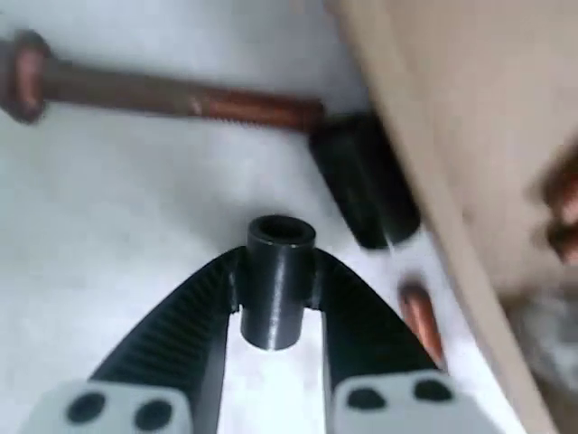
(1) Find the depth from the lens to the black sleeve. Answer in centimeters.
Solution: Around 12.1 cm.
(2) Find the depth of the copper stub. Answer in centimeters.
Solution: Around 14.4 cm.
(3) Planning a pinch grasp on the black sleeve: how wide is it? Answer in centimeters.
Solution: About 2.6 cm, judging by the image.
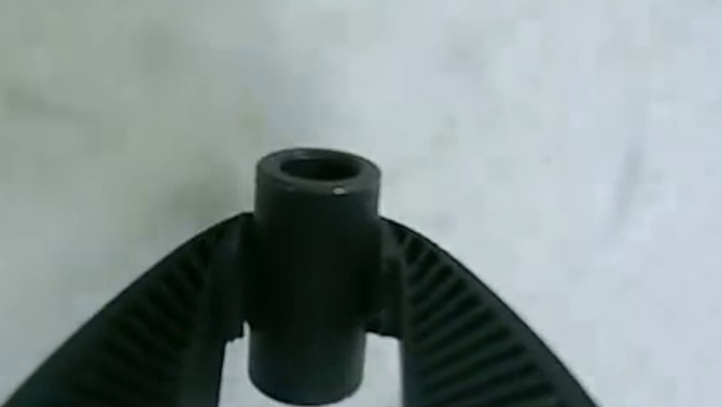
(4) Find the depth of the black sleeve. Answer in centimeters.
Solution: Around 11.6 cm.
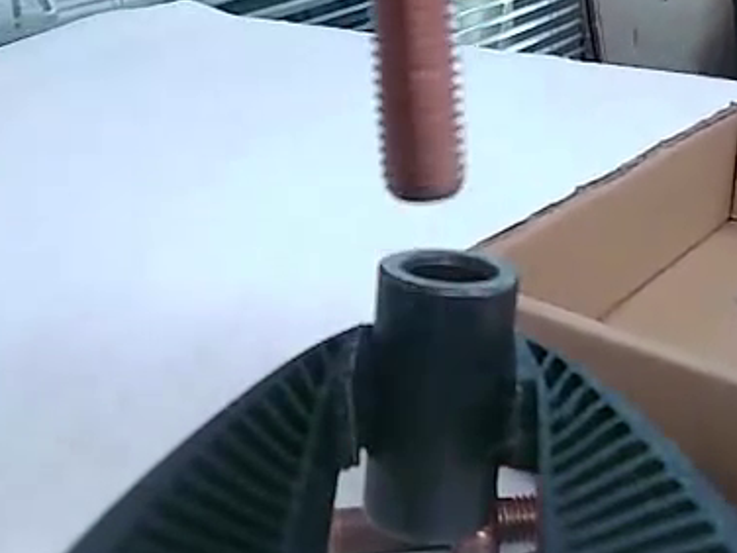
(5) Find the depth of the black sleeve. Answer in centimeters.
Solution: Around 11.7 cm.
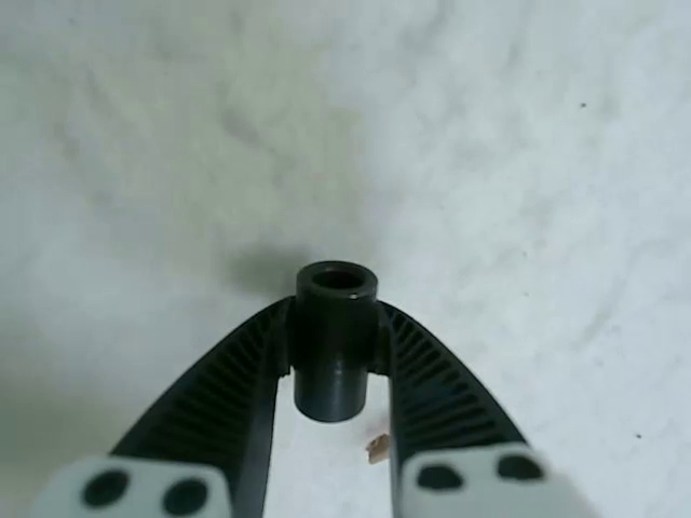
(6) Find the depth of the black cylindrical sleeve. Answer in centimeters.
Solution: Around 11.8 cm.
